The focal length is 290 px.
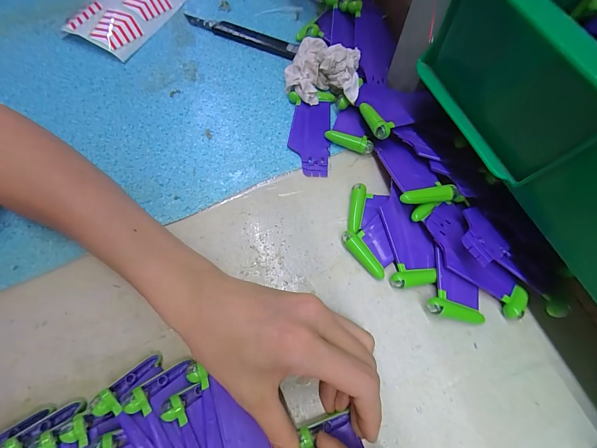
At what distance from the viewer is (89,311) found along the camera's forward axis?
0.219 metres

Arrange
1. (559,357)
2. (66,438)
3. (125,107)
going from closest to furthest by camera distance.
(66,438) < (559,357) < (125,107)

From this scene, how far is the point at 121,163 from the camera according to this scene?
26.5 centimetres

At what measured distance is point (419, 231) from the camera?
23.0 cm

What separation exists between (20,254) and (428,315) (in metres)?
0.322

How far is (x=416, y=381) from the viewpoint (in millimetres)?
203

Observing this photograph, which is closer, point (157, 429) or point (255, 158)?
point (157, 429)

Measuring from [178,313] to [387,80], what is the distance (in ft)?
0.934

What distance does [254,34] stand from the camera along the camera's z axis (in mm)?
312

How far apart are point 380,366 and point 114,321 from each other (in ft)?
0.646

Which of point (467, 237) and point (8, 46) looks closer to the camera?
point (467, 237)

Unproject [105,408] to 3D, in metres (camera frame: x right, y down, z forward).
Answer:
(-0.117, 0.112, 0.178)

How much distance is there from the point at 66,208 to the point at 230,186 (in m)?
0.116

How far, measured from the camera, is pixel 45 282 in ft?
0.743

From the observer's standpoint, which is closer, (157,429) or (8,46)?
(157,429)

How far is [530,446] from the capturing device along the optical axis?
188 mm

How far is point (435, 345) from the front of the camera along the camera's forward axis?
21.2 cm

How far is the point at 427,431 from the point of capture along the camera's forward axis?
0.628 feet

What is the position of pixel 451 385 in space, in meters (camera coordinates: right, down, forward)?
(0.105, 0.111, 0.201)

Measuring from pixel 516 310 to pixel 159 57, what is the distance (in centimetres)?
40.0

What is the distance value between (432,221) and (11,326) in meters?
0.321

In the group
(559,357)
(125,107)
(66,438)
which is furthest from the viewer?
(125,107)

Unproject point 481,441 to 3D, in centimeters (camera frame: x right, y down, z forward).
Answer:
(11.8, 14.0, 18.9)
